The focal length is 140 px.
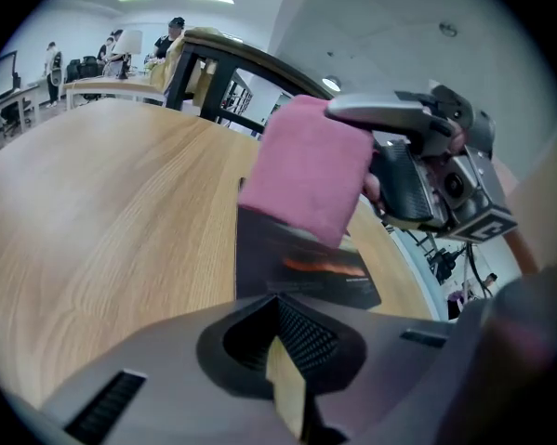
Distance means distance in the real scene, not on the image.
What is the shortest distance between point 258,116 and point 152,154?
21.019ft

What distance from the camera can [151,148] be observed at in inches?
5.70

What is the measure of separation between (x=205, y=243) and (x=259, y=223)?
0.224ft

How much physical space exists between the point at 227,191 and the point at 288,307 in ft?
0.499

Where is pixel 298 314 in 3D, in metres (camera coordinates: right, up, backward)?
(0.010, -0.046, -0.062)

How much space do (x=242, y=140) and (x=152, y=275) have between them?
36.4cm

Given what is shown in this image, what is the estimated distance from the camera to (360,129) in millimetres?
109

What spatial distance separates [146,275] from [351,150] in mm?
187

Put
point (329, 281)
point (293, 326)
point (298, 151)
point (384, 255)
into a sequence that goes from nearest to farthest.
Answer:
point (293, 326) < point (298, 151) < point (329, 281) < point (384, 255)

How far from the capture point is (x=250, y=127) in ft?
1.550

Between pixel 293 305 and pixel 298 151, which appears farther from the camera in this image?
pixel 298 151

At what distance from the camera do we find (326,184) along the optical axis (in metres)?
0.109

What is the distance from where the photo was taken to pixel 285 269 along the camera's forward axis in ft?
0.457

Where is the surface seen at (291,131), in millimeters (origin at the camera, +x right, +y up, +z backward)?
(12, 78, -108)

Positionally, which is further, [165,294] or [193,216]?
[193,216]

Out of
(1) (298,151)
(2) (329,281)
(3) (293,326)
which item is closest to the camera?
(3) (293,326)

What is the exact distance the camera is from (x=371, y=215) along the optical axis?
571 mm

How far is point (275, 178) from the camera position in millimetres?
111

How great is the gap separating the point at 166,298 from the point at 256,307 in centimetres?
6.1

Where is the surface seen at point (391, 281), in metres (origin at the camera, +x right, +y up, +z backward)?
(0.258, -0.133, -0.256)

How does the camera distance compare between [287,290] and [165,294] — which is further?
[287,290]

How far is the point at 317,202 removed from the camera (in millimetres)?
110

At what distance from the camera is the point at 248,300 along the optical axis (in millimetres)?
78
